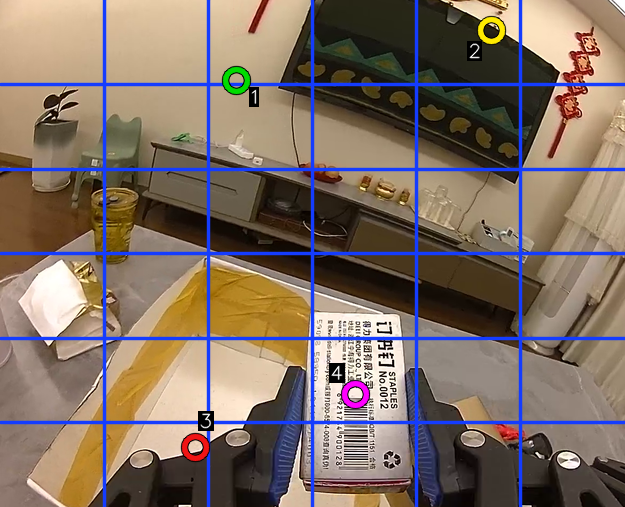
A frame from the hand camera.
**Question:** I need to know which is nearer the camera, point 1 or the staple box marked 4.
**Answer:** The staple box marked 4.

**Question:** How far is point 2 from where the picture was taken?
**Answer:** 129 cm.

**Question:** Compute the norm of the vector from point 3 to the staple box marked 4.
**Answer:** 25 cm.

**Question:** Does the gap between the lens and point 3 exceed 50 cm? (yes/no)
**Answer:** No.

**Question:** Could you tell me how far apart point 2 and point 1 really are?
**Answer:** 143 cm.

